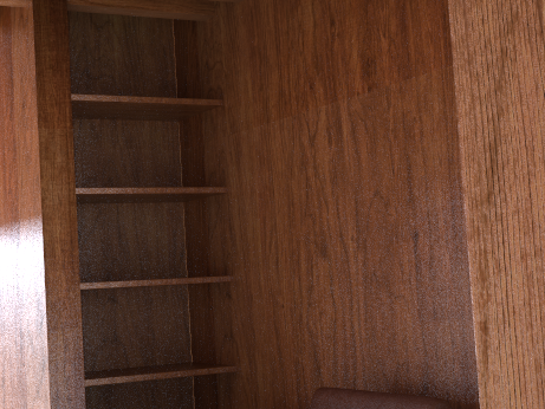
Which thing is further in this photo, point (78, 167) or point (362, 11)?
point (78, 167)

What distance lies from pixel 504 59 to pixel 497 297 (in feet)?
0.59

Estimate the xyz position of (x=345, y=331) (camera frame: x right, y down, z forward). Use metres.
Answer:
(0.26, 0.45, 3.78)

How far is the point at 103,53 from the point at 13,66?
51 centimetres

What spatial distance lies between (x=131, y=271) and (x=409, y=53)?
1.79m

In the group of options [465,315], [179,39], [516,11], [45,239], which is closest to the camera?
[516,11]

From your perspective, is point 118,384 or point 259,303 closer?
point 259,303

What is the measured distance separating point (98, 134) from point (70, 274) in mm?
827

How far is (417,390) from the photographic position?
11.3ft

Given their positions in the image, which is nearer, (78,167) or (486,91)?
(486,91)

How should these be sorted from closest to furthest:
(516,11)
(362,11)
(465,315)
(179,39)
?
(516,11) → (465,315) → (362,11) → (179,39)

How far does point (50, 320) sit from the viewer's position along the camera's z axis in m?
4.00

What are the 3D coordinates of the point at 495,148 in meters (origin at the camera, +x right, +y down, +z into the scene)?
(0.17, -0.04, 0.82)

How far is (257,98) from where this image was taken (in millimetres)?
4271

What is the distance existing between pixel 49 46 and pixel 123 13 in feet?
1.42

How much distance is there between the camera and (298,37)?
4011 millimetres

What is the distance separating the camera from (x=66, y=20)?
13.6ft

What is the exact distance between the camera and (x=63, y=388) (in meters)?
4.00

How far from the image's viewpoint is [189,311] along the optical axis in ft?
15.7

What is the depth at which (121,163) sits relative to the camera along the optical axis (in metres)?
4.69

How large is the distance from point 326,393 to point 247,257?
3.16 feet

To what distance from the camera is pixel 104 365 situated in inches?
179

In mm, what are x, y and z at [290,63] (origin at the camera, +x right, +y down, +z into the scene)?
(66, -545, 4061)
